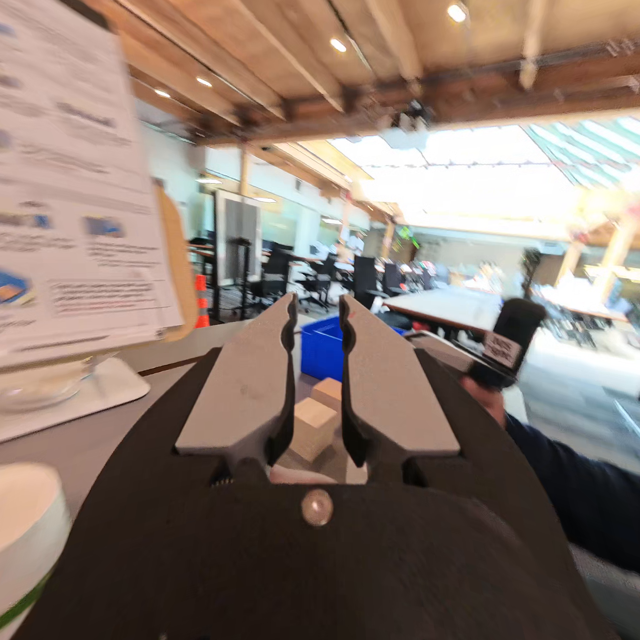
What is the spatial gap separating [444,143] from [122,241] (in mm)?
5995

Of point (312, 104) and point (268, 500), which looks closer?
point (268, 500)

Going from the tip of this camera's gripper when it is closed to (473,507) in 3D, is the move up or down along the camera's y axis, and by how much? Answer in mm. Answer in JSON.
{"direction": "down", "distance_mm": 51}

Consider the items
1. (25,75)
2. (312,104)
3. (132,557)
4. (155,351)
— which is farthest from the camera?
(312,104)

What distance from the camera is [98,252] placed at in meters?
0.331

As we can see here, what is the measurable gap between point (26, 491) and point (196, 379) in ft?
0.509

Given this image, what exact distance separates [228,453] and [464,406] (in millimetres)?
63

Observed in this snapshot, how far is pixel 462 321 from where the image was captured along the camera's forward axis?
1704 millimetres

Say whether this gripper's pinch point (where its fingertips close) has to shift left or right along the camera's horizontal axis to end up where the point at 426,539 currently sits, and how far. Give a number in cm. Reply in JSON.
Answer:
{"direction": "right", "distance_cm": 1.8}

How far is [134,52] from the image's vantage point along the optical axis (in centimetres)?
391.8

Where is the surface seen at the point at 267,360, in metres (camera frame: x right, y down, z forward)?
(-0.017, 0.013, 0.089)

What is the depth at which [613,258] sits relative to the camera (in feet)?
16.113

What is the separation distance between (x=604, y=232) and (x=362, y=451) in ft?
24.275

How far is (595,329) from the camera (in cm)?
474.3

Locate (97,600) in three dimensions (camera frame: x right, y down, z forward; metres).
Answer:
(-0.033, 0.041, 0.039)

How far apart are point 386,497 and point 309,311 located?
14.327 ft

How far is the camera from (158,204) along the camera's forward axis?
40.0cm

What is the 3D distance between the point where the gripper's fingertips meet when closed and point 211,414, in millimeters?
95

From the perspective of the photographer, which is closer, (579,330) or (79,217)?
(79,217)

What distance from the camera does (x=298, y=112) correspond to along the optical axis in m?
4.956

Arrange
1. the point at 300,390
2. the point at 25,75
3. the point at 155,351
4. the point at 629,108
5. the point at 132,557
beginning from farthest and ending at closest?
the point at 629,108, the point at 155,351, the point at 300,390, the point at 25,75, the point at 132,557

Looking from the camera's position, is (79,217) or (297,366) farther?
(297,366)

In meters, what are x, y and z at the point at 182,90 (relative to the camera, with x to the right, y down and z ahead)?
(-2.296, -3.841, 4.494)

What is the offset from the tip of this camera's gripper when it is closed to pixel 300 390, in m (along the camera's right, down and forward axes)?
(-0.036, 0.147, 0.354)

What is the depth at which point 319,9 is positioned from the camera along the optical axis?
2905 mm

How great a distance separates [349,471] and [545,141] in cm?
622.0

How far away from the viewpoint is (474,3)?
2543 millimetres
